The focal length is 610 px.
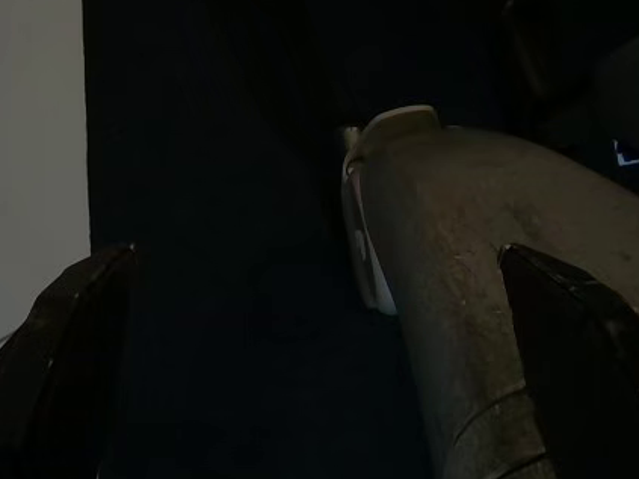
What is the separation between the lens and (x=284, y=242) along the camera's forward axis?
60.4 cm

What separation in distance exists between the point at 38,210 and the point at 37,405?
57.6 cm

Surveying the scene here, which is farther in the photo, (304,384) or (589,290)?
(304,384)

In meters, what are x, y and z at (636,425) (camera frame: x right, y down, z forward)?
(0.037, 0.021, 0.075)

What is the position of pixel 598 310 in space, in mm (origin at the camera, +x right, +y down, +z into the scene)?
(37, 9, 85)

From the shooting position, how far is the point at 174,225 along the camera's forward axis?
58.8cm

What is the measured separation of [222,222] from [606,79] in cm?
35.1

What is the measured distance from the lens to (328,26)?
0.595 m

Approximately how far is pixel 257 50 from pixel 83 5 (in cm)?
17.5

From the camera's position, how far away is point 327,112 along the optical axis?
23.62 inches

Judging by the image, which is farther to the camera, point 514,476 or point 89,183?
point 89,183

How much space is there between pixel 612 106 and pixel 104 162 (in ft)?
1.436

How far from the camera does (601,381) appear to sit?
81 millimetres

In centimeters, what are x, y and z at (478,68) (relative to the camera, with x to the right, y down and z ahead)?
(16.2, -17.5, 62.0)

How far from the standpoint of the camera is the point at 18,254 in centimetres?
59.0

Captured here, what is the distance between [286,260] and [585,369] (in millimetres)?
525

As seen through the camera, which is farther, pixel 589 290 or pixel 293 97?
pixel 293 97

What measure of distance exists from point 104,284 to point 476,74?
0.592m

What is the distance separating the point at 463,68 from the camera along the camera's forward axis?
0.618 m

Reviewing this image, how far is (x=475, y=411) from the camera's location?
0.120m

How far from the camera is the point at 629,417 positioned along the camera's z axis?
0.076 m
